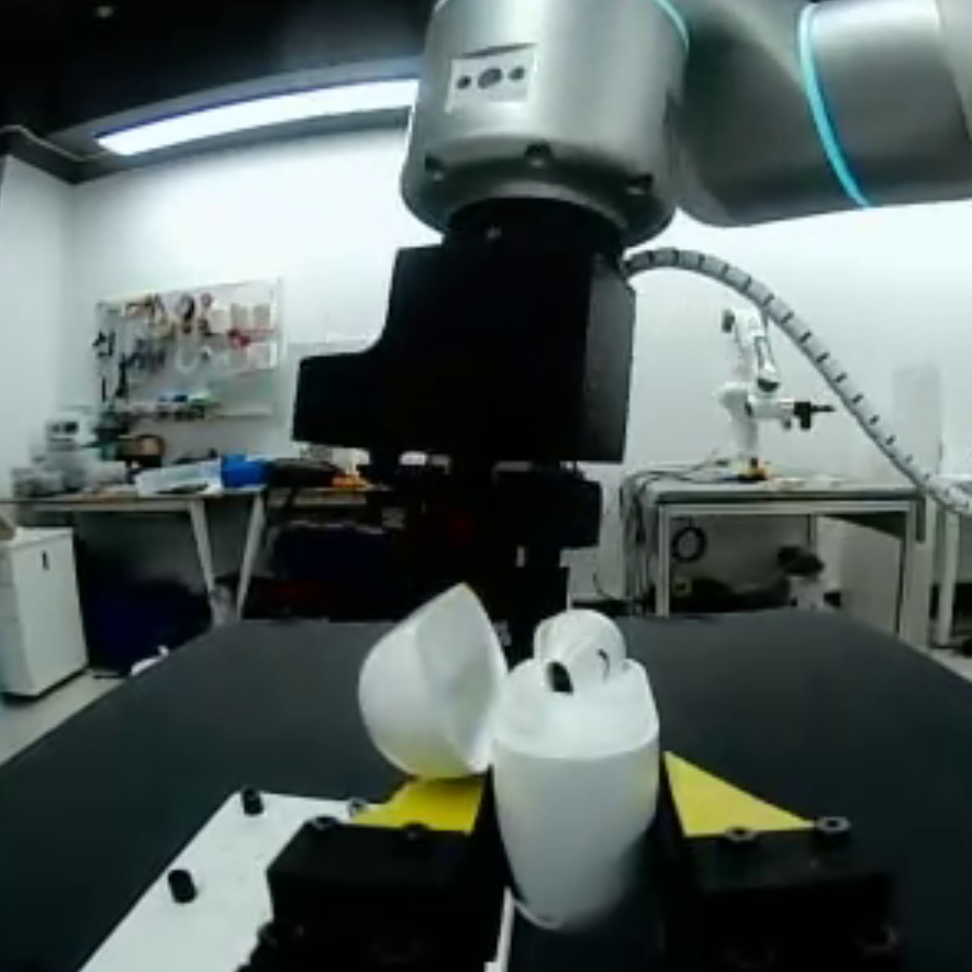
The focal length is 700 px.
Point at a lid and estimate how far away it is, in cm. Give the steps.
Position in the image: (436, 677)
Edges: (402, 624), (476, 771)
Size in the image = √((476 − 402)² + (771 − 624)²) = 165 px
Physical size ≈ 2.7 cm
Distance = focal length × physical size / size in the image = 700 × 2.7 / 165 = 11.5 cm
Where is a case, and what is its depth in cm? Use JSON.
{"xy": [574, 789], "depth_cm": 9.7}
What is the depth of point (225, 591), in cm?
268.3
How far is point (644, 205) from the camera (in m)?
0.210
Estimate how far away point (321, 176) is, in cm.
301.9
